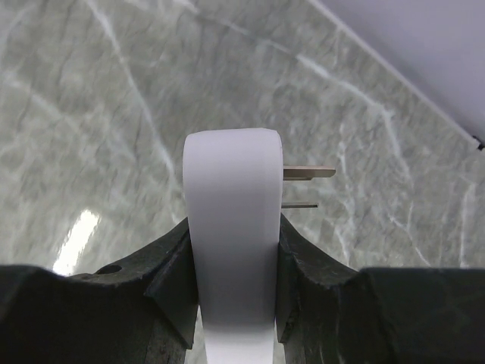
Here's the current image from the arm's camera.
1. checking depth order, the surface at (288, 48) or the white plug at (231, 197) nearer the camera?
The white plug at (231, 197)
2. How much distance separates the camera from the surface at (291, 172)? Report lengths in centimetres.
Around 17.4 centimetres
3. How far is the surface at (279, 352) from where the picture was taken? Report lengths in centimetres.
Around 25.9 centimetres
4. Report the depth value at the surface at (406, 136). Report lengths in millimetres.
Around 269 millimetres
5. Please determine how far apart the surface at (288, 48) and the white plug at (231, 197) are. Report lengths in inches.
Around 6.7 inches
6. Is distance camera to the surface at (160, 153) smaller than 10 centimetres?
No
